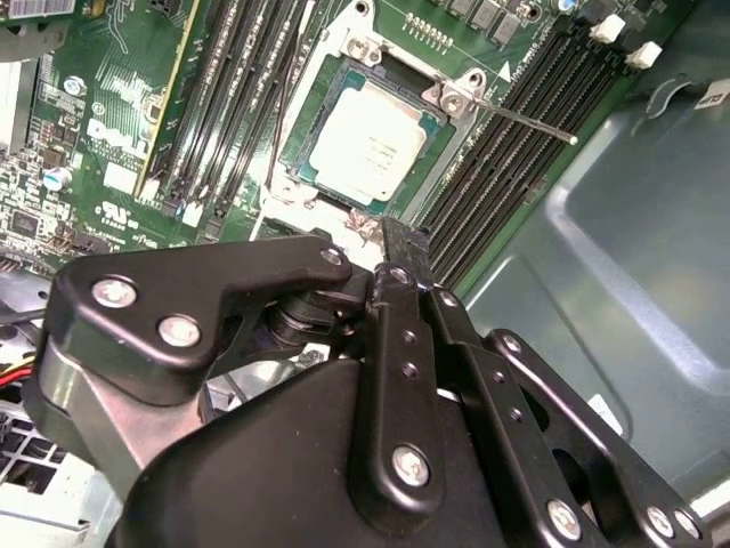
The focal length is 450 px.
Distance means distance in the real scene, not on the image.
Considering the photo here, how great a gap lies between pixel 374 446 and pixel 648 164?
6.94 inches

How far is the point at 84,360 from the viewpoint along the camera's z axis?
0.216ft

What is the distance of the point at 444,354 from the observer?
108mm

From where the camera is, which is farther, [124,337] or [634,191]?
[634,191]

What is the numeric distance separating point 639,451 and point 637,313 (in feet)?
0.152

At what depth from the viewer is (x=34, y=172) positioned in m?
0.207

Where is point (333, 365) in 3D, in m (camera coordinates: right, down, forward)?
(-0.006, 0.018, 0.085)

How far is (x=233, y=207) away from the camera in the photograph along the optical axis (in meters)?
0.221

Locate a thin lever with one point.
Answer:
(519, 118)

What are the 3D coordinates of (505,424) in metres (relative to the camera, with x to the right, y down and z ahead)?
(0.026, 0.028, 0.082)

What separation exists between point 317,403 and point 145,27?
176mm

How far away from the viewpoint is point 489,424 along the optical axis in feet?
0.271

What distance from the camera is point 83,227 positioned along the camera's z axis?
223mm

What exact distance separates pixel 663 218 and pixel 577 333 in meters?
0.052

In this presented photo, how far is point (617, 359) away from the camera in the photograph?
6.03 inches

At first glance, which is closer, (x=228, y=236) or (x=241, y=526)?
(x=241, y=526)

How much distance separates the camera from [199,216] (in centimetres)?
20.3

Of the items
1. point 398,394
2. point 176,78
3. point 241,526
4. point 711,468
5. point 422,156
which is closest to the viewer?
point 241,526
